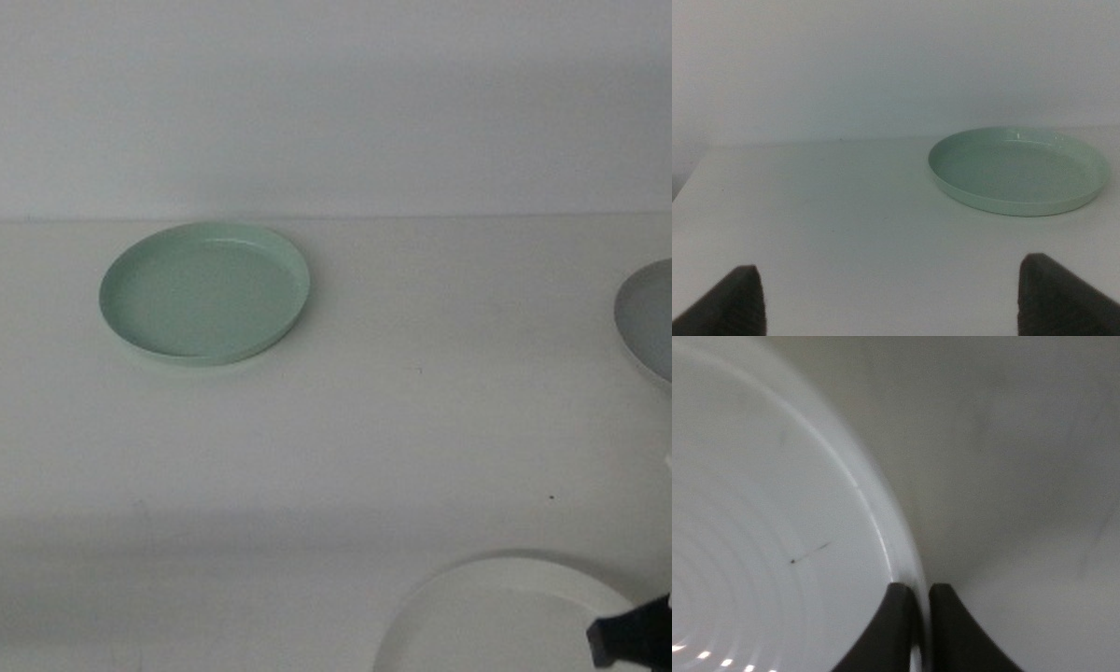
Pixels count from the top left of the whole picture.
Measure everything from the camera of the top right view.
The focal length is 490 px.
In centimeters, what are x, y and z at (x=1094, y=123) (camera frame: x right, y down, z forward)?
(26.8, -6.0, 67.3)

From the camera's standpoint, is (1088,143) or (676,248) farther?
(1088,143)

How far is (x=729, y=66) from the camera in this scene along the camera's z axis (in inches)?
23.78

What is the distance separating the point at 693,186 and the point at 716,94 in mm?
134

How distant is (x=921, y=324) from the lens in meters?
0.351

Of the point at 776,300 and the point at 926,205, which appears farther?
the point at 926,205

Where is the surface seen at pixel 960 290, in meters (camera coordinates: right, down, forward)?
(0.051, 0.095, 0.382)

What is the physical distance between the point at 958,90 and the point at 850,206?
0.766 ft

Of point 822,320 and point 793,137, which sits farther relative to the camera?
point 793,137

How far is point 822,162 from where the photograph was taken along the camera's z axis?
1.979ft

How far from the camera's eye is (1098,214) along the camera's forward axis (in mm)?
474

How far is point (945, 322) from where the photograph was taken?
13.90 inches

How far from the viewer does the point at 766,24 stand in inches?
22.97

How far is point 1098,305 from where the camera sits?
0.298ft

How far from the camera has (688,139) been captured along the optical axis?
0.644m

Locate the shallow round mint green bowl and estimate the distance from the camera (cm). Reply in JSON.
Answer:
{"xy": [1019, 169], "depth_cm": 55.4}

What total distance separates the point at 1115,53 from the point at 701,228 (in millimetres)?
534

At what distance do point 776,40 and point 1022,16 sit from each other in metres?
0.301
